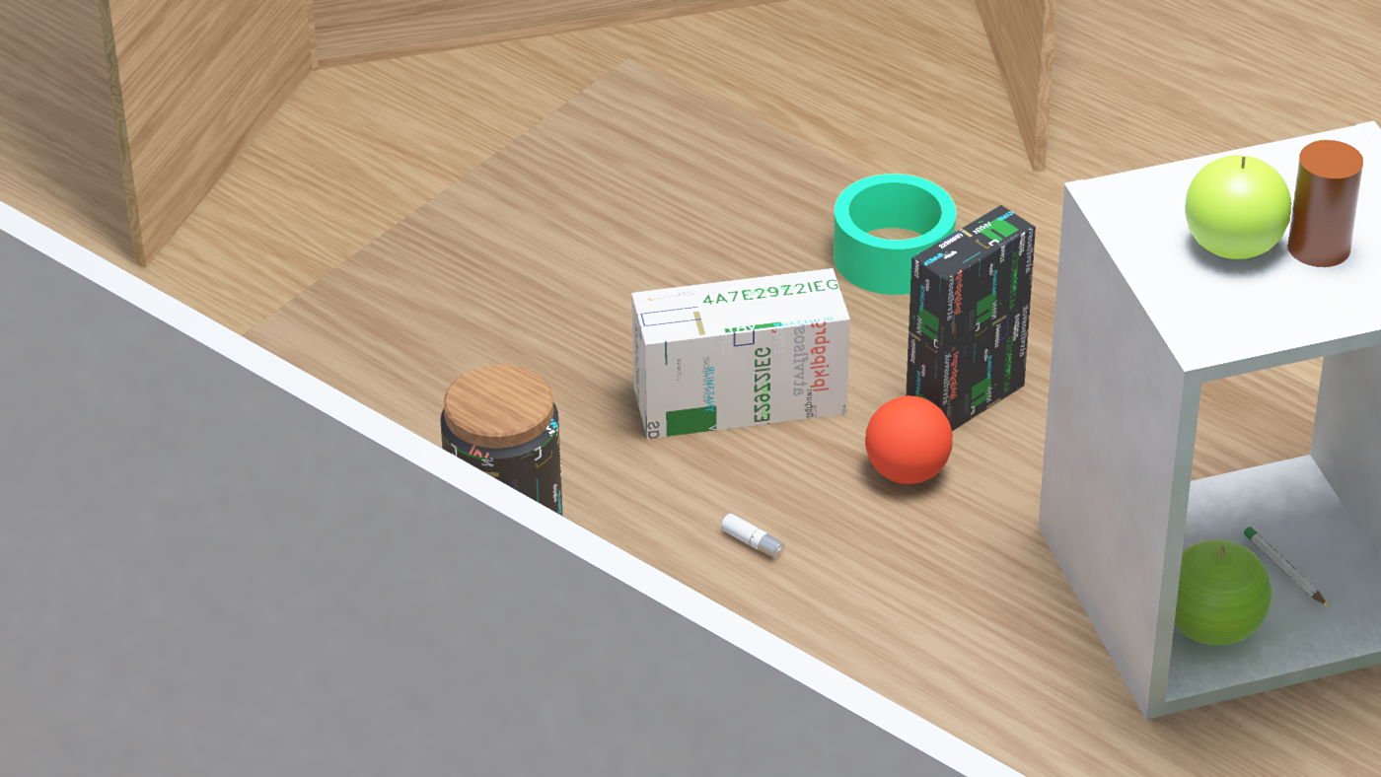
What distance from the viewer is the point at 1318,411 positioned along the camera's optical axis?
2699 millimetres

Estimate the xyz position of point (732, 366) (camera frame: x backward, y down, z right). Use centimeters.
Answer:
(-273.7, -1.7, 3.2)

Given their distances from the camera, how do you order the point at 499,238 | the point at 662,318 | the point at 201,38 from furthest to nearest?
the point at 201,38
the point at 499,238
the point at 662,318

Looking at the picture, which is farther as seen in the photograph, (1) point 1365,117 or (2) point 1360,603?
(1) point 1365,117

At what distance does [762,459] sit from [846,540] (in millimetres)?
111

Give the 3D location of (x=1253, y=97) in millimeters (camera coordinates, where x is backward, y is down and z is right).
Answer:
(-4230, -345, 666)

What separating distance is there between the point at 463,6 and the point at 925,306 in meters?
1.769

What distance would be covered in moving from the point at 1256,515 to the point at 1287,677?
0.165 m

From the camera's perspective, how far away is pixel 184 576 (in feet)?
8.007

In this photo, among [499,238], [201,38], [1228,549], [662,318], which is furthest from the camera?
[201,38]

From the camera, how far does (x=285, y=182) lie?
13.511 feet

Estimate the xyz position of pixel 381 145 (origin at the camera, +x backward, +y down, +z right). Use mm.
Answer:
(-4171, -284, -361)

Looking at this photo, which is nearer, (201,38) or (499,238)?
(499,238)

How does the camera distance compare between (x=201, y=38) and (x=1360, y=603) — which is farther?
(x=201, y=38)

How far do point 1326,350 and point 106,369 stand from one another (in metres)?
0.805

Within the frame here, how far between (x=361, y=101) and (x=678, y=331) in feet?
5.231

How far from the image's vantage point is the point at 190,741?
2.565 m

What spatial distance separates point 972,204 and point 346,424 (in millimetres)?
1963

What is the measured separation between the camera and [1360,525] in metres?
2.665

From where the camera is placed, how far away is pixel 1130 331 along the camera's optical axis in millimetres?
2410

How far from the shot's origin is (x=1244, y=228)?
2.373 metres

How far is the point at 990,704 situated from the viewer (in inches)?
100.56

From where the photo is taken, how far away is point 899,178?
2.939 m
